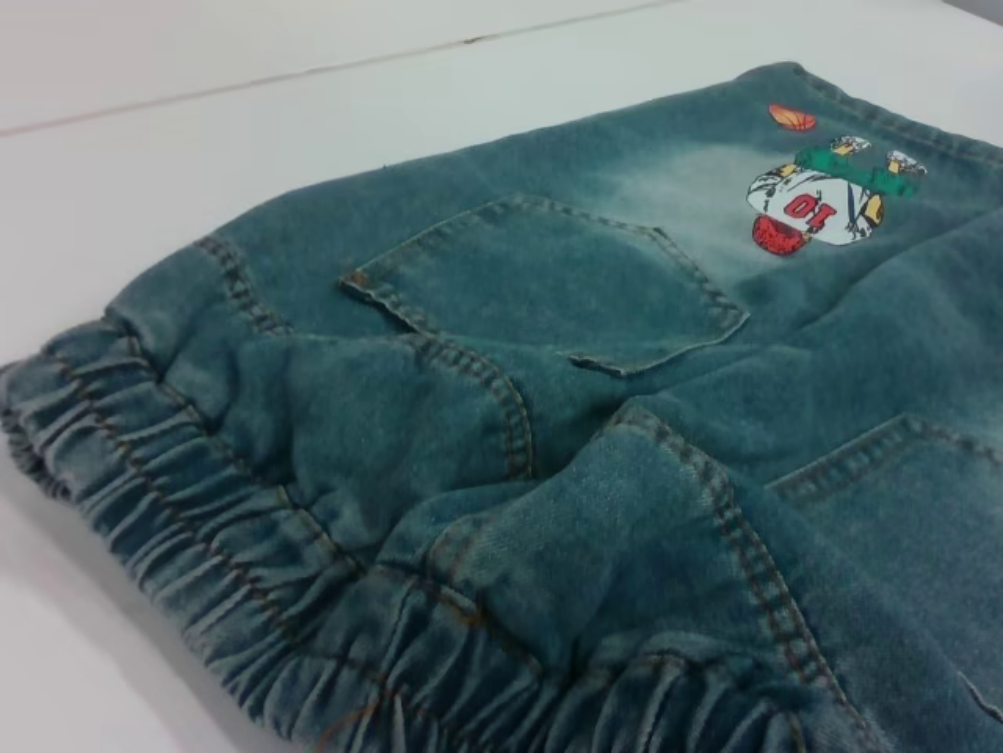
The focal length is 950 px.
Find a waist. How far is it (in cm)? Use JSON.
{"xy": [190, 534], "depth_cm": 25.9}
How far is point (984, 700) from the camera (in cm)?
25.7
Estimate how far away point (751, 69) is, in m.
0.600
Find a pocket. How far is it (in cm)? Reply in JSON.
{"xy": [549, 281], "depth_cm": 37.1}
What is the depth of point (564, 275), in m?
0.375
